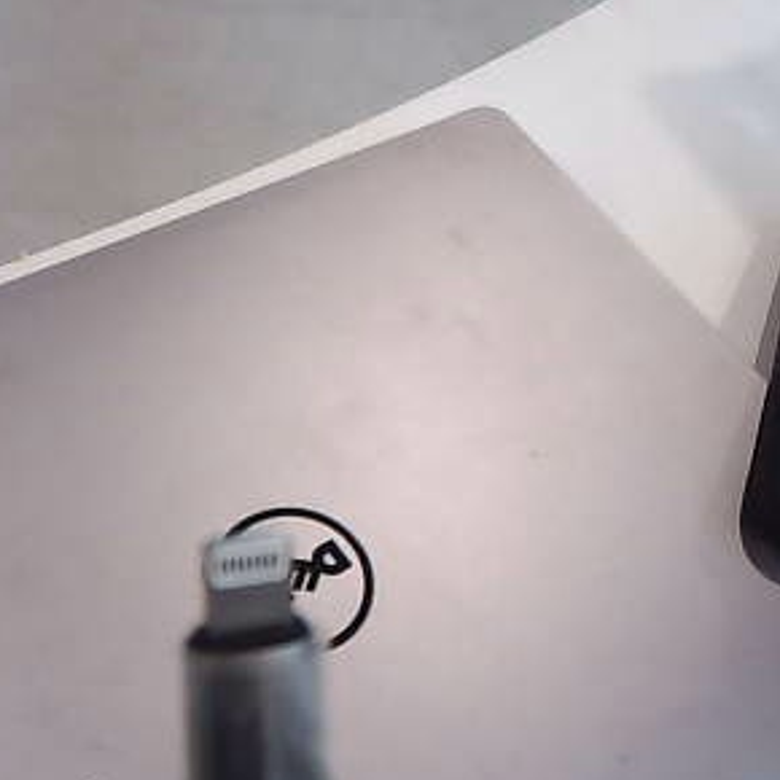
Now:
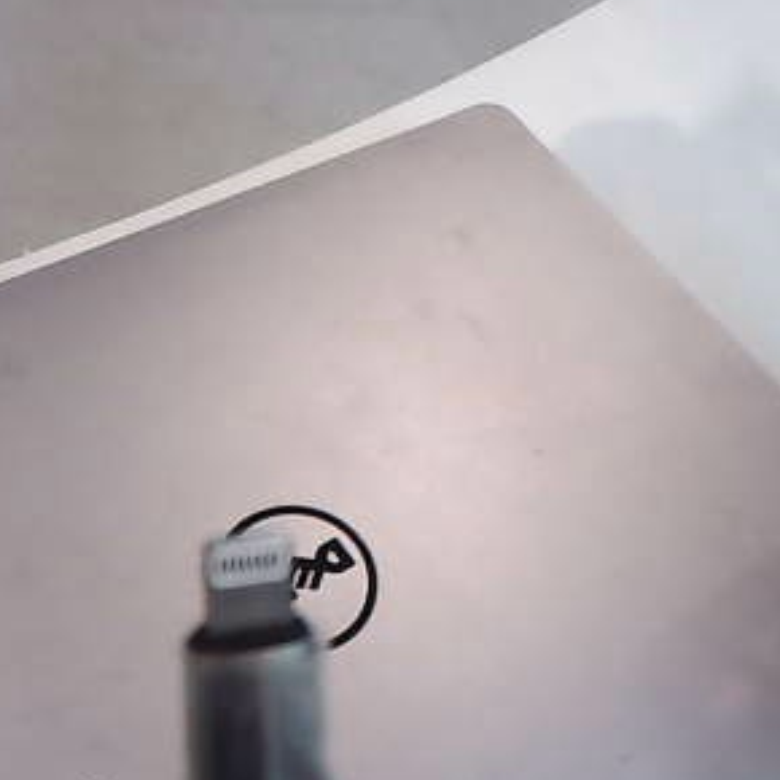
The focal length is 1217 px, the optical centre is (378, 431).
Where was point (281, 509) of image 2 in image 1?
[278, 511]
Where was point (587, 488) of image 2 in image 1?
[584, 489]
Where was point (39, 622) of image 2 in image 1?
[37, 624]
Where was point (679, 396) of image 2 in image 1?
[675, 397]
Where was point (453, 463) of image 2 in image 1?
[450, 465]
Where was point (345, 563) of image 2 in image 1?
[342, 565]
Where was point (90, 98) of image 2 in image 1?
[89, 100]
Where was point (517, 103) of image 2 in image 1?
[514, 106]
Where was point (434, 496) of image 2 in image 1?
[431, 497]
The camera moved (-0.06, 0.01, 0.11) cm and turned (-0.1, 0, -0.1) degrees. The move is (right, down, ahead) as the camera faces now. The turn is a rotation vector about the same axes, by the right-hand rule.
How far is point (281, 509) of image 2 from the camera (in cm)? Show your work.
In image 1: (278, 511)
Lens distortion: small
With the camera's turn undone = (278, 511) rotated by (0.1, 0, 0.1) degrees = (278, 509)
Parallax in x = 278 - 281 = -3 px, too small to triangulate
Depth by eye ≈ 30.6 cm
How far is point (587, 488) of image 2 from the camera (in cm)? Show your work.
In image 1: (584, 489)
Lens distortion: small
With the camera's turn undone = (584, 489) rotated by (0.1, 0, 0.1) degrees = (584, 487)
Parallax in x = 584 - 587 = -3 px, too small to triangulate
Depth by eye ≈ 33.0 cm
